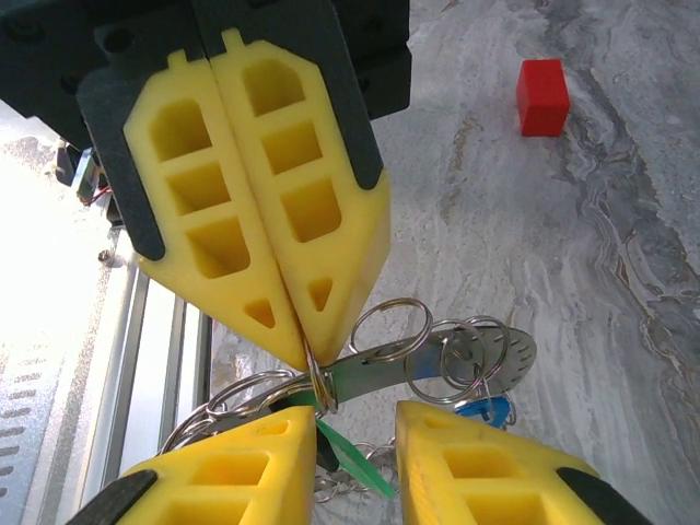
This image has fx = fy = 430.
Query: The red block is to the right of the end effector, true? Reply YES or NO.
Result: YES.
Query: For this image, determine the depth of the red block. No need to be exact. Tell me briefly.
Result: Relative to the camera, the red block sits at a depth of 32 cm.
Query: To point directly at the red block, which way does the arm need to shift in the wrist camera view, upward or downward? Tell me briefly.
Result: In image space, the end effector points at the red block after moving up.
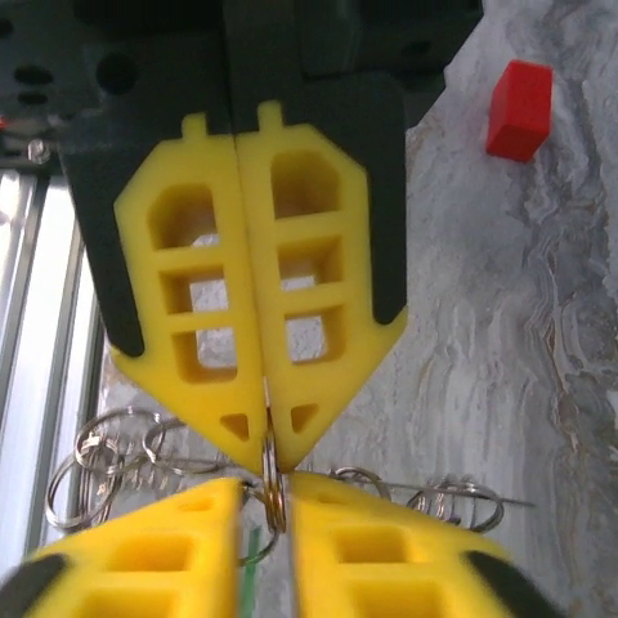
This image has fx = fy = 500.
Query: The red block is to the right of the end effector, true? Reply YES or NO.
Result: YES.
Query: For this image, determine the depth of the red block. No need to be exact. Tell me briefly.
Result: Relative to the camera, the red block sits at a depth of 32 cm.
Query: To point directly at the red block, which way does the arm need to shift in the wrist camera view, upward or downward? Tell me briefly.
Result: In image space, the end effector points at the red block after moving up.
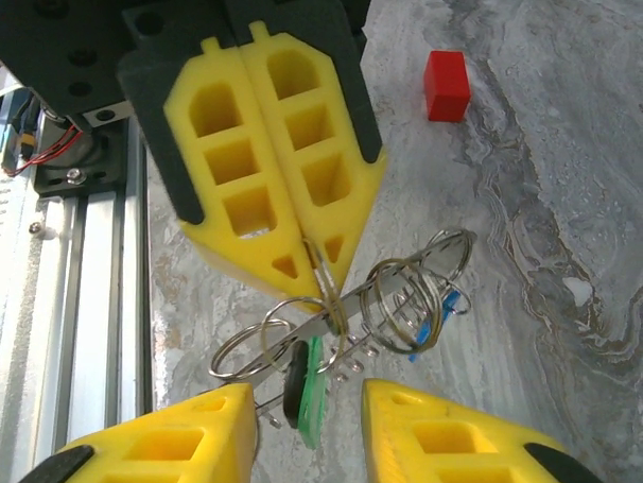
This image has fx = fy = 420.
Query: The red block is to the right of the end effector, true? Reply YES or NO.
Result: YES.
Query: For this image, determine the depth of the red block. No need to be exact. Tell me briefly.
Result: Relative to the camera, the red block sits at a depth of 35 cm.
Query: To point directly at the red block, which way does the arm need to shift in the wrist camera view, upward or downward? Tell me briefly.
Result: In image space, the end effector points at the red block after moving up.
